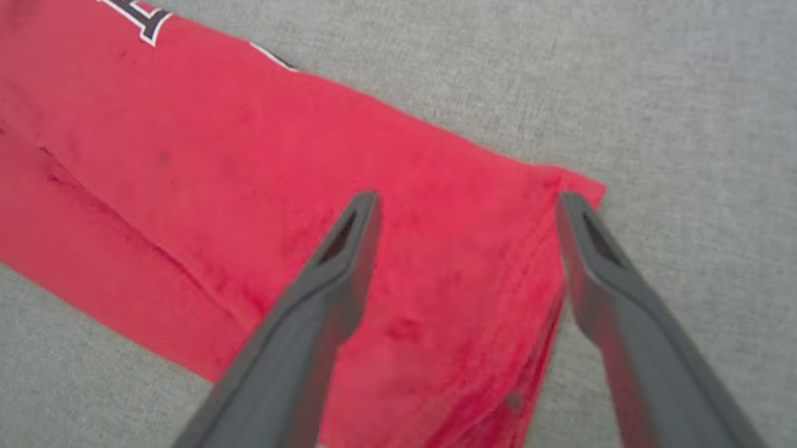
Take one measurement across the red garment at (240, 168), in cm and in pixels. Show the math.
Real span ≈ 13.6 cm
Edges: (159, 354), (285, 66)
Span in the image = √((285 - 159)² + (354 - 66)²) = 314 px
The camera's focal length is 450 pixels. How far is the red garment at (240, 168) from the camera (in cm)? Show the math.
Distance from the camera = focal length · real span / span in the image = 450 · 13.6 / 314 = 19.5 cm
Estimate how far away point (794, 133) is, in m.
0.178
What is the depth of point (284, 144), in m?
0.199
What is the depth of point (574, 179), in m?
0.177
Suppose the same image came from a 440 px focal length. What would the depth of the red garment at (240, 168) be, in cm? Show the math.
Distance from the camera = focal length · real span / span in the image = 440 · 13.6 / 314 = 19.1 cm
